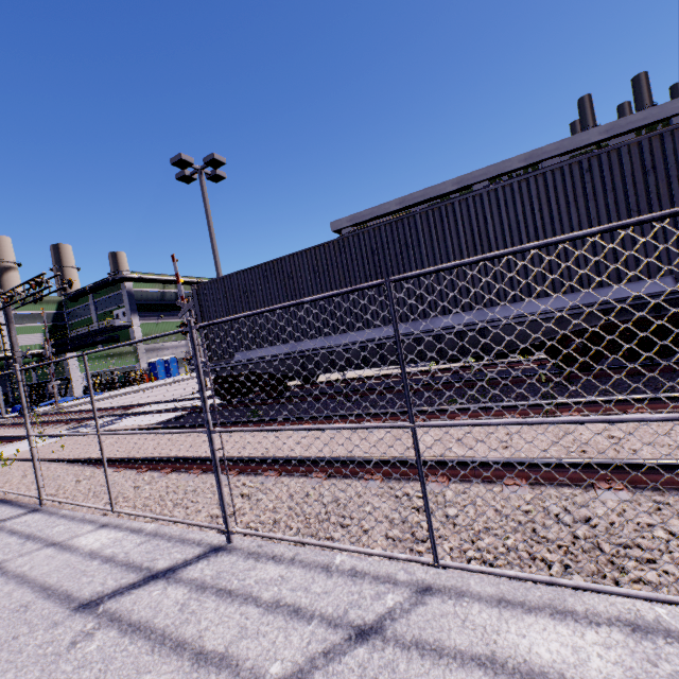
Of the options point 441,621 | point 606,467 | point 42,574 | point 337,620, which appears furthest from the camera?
point 42,574

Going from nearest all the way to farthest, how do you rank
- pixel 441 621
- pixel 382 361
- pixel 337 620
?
1. pixel 441 621
2. pixel 337 620
3. pixel 382 361

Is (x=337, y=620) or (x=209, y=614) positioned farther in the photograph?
(x=209, y=614)

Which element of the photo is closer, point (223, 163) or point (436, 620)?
point (436, 620)

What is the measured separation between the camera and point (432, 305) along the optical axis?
7594 mm

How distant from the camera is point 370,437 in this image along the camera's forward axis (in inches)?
214

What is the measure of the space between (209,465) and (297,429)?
303 centimetres

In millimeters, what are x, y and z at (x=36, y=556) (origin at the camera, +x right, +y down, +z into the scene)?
(-3436, 2461, 3852)

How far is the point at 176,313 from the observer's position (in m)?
51.2

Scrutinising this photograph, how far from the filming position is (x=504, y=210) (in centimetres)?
677

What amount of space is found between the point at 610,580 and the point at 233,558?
2.92 meters

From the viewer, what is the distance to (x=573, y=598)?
212cm

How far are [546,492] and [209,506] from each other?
364 centimetres

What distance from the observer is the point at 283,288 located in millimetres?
9406

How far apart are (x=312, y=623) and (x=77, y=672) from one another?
1.56 metres

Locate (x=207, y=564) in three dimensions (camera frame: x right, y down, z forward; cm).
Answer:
(-122, 208, 313)

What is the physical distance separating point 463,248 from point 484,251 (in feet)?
1.40

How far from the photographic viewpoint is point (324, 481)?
160 inches

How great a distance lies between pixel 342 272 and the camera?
8570 mm

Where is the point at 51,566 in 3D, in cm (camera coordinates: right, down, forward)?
(-305, 240, 359)

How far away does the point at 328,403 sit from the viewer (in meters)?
8.79

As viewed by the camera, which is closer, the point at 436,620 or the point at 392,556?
the point at 436,620

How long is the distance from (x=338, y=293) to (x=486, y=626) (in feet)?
7.58
